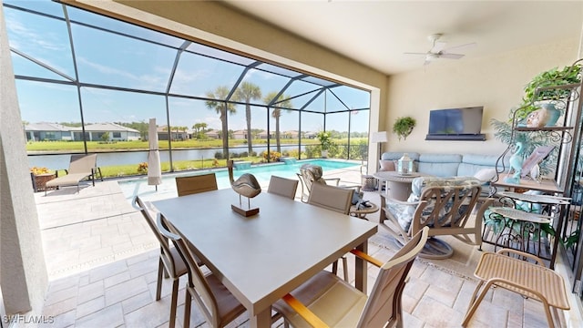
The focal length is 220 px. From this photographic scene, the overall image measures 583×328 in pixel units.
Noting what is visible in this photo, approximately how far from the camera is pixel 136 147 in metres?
6.64

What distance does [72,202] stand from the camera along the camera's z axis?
13.7 feet

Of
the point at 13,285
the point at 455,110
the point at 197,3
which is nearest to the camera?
the point at 13,285

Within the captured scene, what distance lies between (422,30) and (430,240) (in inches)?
122

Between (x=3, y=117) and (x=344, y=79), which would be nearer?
(x=3, y=117)

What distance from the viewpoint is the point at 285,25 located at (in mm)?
3166

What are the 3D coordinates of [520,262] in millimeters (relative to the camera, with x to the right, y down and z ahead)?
(1731, 747, 1638)

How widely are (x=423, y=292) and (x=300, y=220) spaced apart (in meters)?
1.34

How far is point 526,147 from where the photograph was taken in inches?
110

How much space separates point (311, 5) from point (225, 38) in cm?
115

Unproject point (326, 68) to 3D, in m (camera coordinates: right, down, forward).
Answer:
(0.66, -1.79, 4.09)

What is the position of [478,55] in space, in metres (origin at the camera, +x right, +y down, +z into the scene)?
(3.89, -2.26, 4.51)

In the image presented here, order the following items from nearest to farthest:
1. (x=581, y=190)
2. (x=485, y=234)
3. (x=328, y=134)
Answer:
(x=581, y=190), (x=485, y=234), (x=328, y=134)

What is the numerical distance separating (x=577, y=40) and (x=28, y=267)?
297 inches

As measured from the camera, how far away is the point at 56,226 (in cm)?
316

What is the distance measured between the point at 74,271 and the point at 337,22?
4311 millimetres

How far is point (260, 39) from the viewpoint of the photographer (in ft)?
10.1

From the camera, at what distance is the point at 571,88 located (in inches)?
81.9

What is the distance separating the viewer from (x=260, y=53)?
3.17 metres

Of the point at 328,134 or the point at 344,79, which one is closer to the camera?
the point at 344,79

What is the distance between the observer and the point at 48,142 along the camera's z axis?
5445mm

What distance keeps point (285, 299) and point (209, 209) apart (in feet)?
3.52

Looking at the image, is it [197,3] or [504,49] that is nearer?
[197,3]
